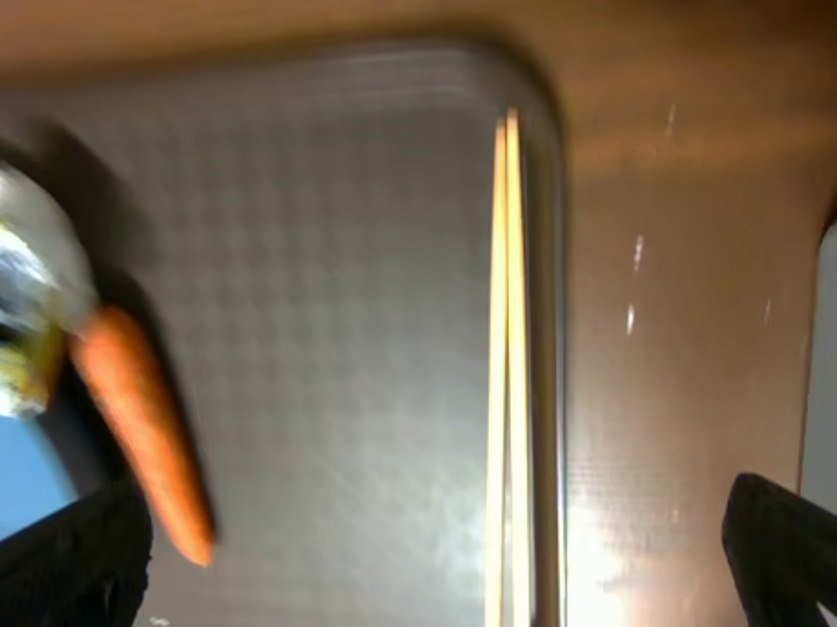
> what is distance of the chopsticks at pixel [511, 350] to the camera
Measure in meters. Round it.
I'd say 0.25 meters.
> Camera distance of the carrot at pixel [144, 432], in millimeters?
It's roughly 269 millimeters from the lens.
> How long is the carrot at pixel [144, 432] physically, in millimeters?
Around 123 millimeters long.
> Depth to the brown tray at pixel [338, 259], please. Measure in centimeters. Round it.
The depth is 26 centimeters.
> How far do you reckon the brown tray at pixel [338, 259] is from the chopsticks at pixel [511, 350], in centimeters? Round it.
Roughly 9 centimeters in a straight line.
